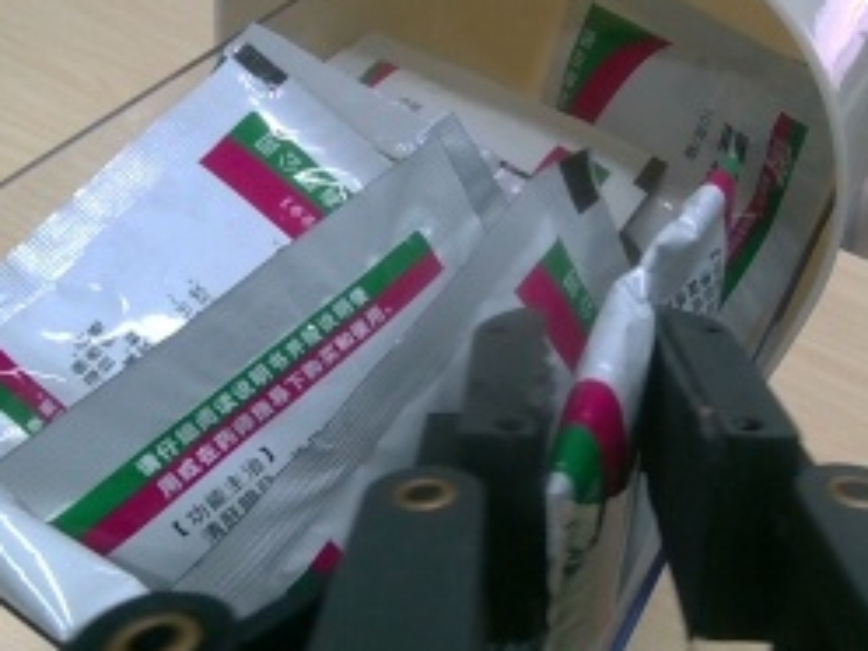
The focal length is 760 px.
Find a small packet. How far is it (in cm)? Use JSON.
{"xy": [152, 467], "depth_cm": 8.9}
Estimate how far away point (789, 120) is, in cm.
14.8
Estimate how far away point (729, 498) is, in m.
0.072
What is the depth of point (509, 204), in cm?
11.0
